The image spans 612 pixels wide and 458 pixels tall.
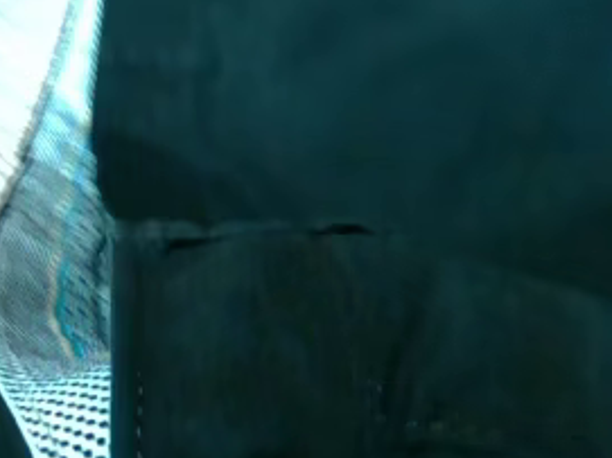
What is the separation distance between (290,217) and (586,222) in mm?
122

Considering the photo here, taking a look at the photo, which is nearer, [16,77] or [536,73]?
[16,77]

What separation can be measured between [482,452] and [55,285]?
18.8cm

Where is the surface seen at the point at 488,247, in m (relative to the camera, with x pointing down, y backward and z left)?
(0.008, -0.323, -0.074)

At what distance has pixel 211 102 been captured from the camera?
1.024 feet

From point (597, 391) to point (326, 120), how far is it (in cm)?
15.7

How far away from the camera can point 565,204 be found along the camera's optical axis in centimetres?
32.7

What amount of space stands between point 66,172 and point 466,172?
0.169m

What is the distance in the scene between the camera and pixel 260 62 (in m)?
0.315

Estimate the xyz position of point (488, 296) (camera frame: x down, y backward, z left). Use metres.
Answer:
(0.028, -0.321, -0.073)

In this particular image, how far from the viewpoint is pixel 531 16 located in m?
0.331

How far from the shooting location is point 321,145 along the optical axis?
0.316 meters

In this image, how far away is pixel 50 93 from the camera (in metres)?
0.305

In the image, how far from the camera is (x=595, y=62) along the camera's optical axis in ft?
1.096

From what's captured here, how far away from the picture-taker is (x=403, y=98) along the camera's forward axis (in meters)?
0.321

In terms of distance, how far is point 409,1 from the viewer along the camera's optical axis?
324 millimetres

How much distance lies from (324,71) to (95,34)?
10.0 centimetres

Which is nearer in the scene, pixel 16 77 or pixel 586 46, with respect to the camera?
pixel 16 77

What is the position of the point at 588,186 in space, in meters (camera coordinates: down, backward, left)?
(-0.018, -0.328, -0.114)

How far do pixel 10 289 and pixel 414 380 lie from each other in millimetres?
172
